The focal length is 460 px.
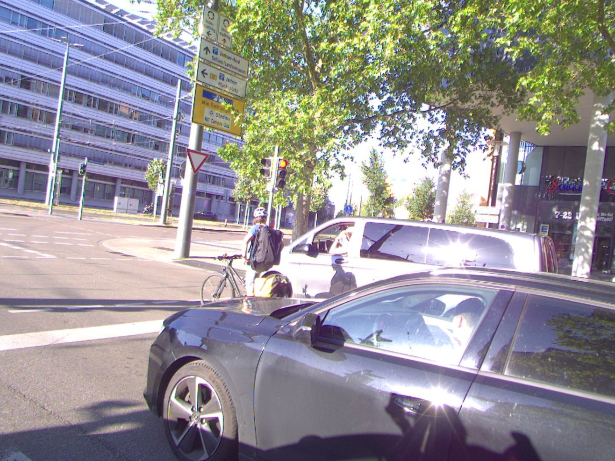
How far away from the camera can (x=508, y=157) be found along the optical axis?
34382 millimetres

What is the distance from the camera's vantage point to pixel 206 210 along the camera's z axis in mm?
80432

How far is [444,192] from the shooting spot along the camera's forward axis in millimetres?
30085

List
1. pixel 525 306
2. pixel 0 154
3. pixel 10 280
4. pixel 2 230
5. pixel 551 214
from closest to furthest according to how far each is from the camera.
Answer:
pixel 525 306 < pixel 10 280 < pixel 2 230 < pixel 551 214 < pixel 0 154

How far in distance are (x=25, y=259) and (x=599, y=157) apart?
24.0 metres

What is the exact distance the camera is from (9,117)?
54.6m

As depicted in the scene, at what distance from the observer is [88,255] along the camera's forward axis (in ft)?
43.5

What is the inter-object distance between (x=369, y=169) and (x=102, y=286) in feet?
103

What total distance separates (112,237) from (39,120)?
148 feet

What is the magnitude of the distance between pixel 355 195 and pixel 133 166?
33.7 metres

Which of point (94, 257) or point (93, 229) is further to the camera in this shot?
point (93, 229)

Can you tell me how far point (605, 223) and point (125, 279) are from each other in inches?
1248

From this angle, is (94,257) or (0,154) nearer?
(94,257)

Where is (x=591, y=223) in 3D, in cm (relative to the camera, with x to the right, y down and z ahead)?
(1403, -33, 2202)

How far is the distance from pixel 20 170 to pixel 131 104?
16.6 metres

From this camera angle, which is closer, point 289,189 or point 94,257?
point 94,257

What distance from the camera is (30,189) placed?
58.3m

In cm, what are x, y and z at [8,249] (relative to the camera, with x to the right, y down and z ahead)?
(-771, 47, 1240)

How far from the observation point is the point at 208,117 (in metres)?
15.0

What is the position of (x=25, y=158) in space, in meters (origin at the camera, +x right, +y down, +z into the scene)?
(-33.02, -8.13, 56.28)

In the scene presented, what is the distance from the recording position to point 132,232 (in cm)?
2494

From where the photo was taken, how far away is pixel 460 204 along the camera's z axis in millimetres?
51932

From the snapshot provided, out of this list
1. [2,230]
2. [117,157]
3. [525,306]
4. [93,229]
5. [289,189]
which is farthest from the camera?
[117,157]
